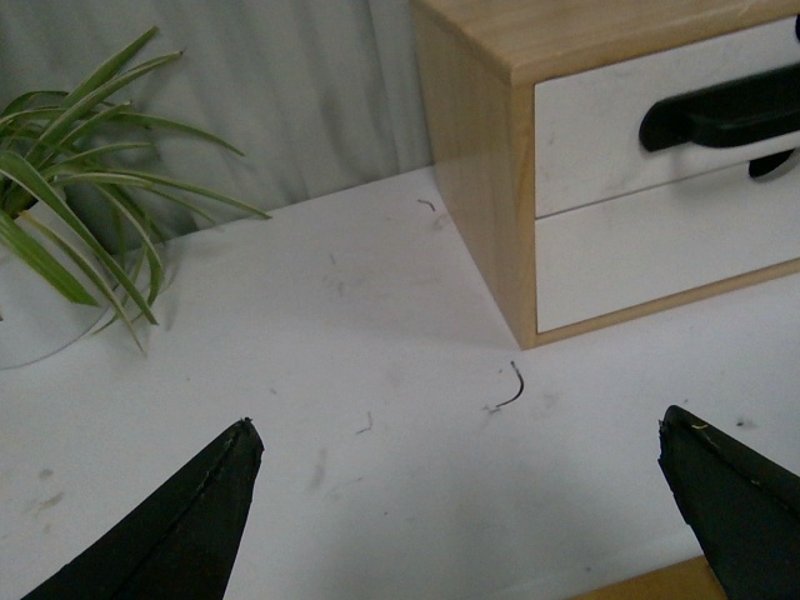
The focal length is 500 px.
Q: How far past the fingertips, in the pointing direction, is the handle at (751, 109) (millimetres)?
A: 189 millimetres
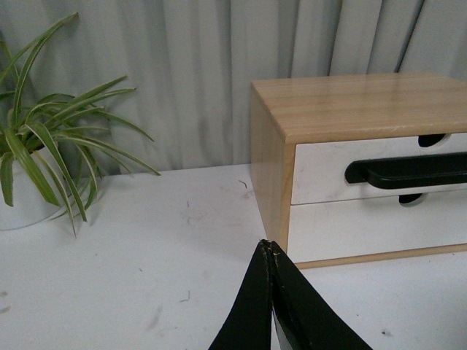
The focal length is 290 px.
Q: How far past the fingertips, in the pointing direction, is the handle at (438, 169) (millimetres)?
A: 198 millimetres
